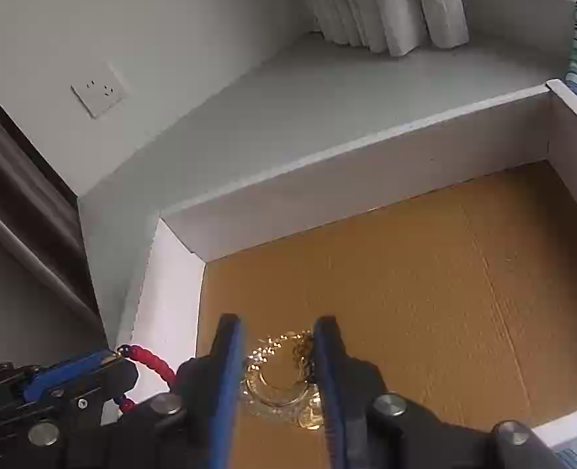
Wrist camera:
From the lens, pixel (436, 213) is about 16.6 in away.
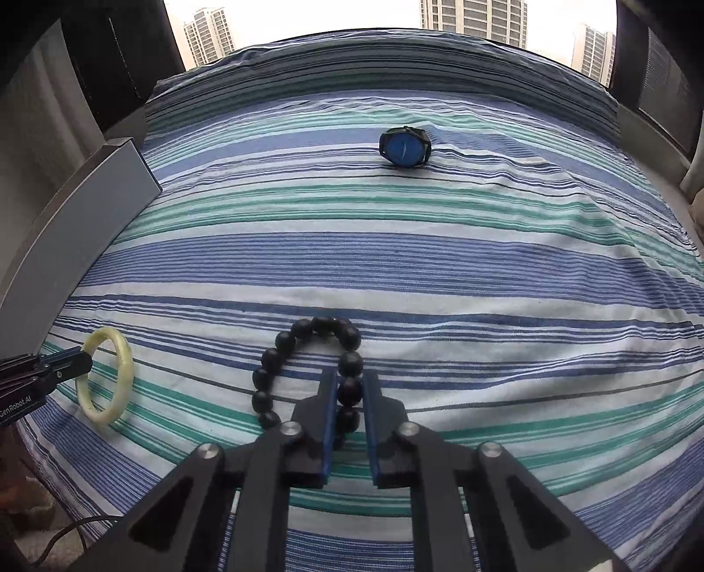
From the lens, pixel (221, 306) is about 7.1 in away.
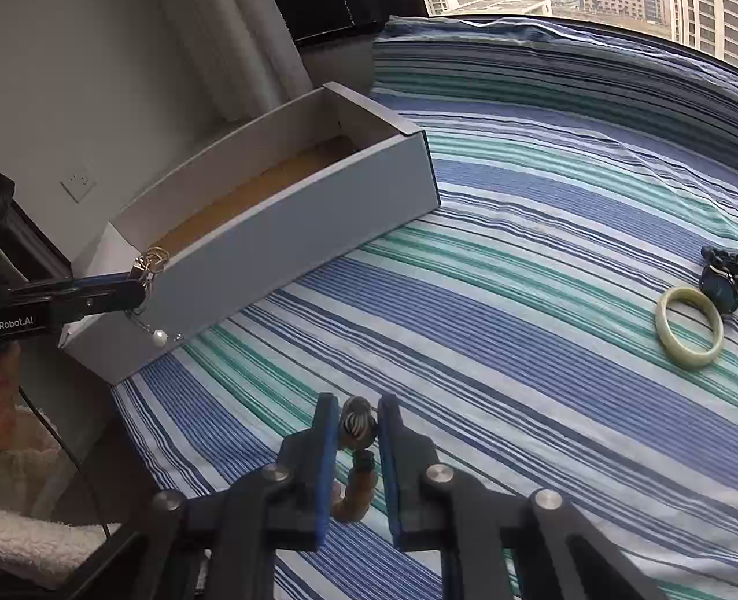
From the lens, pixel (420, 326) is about 12.1 in away.
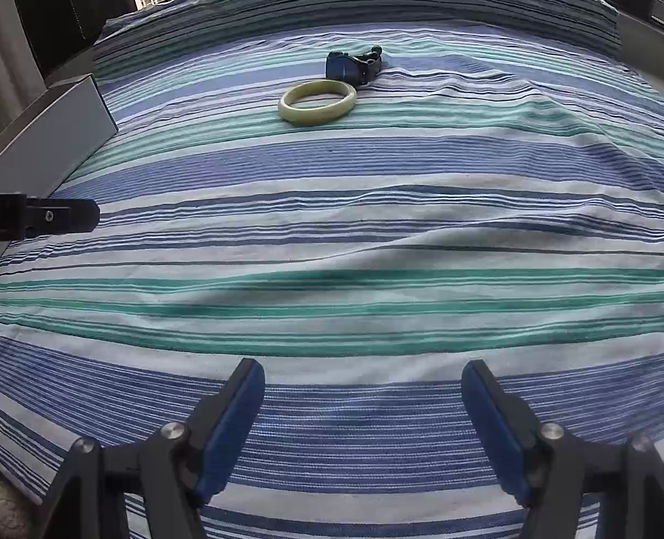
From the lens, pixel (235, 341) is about 6.8 in away.
